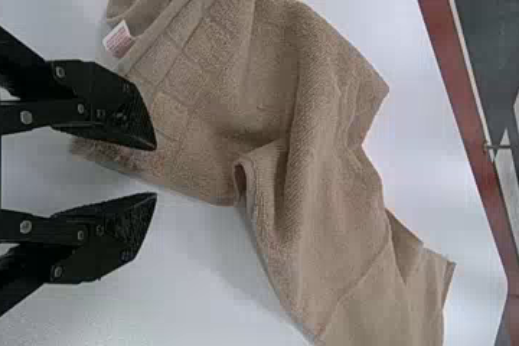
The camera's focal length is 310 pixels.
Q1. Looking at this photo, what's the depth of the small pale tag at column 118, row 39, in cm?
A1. about 20.1 centimeters

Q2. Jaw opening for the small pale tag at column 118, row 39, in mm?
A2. about 19 millimeters

